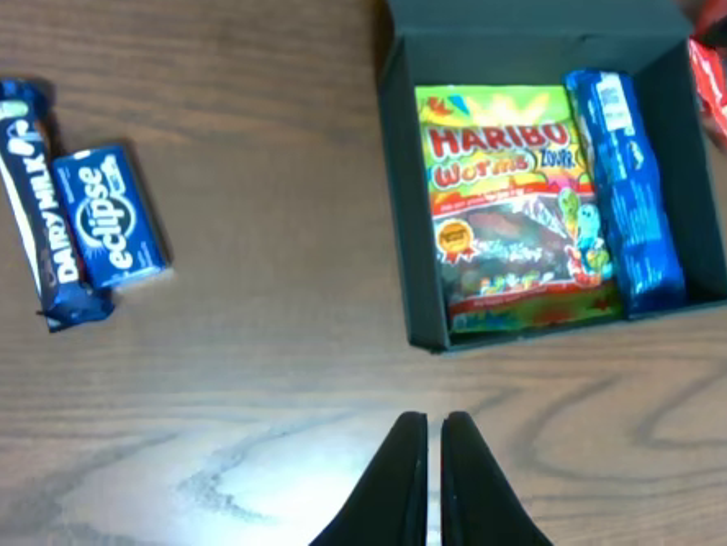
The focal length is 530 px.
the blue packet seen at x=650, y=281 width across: 40 millimetres.
